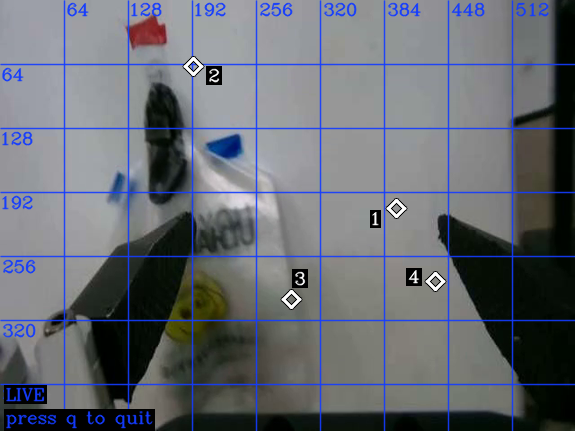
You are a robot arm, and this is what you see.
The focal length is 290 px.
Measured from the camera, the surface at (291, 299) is 45.7cm away.
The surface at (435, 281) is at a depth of 49.7cm.
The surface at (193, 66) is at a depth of 44.8cm.
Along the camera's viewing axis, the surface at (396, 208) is 47.6cm out.
